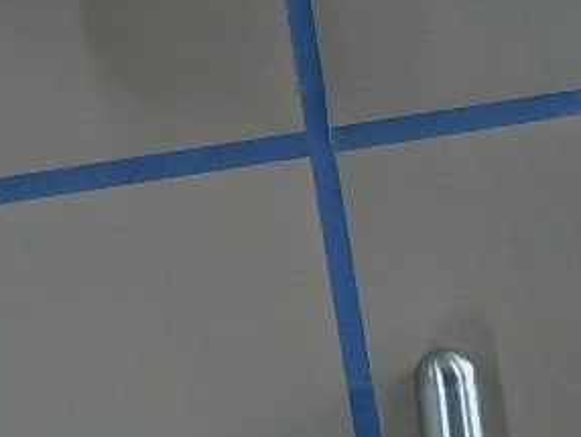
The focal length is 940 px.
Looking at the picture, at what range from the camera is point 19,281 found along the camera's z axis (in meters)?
0.351

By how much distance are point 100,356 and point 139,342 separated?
0.58 inches

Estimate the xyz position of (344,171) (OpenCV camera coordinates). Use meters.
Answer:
(0.020, -0.018, 0.355)

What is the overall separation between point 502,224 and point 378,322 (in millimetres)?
60

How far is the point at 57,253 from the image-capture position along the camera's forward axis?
35.2 cm

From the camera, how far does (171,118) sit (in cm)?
35.4

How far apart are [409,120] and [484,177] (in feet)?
0.118

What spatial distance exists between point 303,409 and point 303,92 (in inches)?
4.67

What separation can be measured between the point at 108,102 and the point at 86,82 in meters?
0.011

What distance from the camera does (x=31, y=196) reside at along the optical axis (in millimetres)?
352

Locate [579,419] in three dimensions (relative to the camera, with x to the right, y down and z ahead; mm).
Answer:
(110, 76, 353)

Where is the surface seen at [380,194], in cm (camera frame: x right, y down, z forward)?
(3.4, -0.9, 35.5)

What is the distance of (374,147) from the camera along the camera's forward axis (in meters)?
0.356

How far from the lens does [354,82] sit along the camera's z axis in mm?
356

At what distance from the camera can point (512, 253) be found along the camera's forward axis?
0.355 meters

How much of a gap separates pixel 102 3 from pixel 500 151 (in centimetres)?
15.9

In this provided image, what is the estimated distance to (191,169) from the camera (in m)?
0.354

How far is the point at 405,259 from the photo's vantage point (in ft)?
1.162
